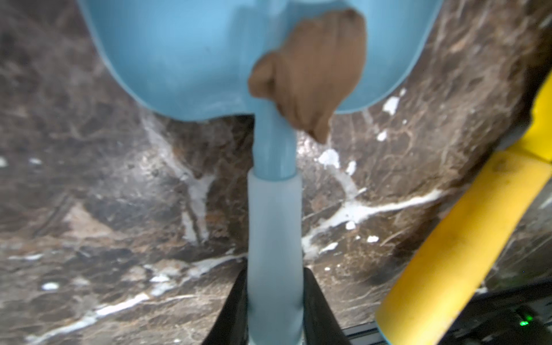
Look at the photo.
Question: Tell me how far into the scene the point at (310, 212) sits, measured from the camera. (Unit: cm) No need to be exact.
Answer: 8 centimeters

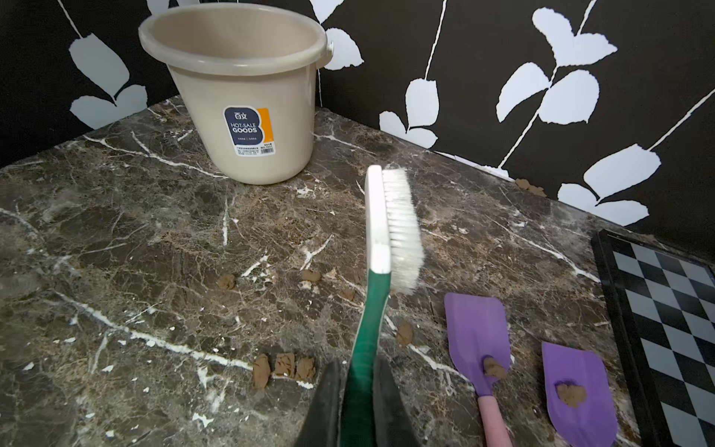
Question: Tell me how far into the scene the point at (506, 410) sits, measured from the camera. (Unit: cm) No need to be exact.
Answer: 26 centimeters

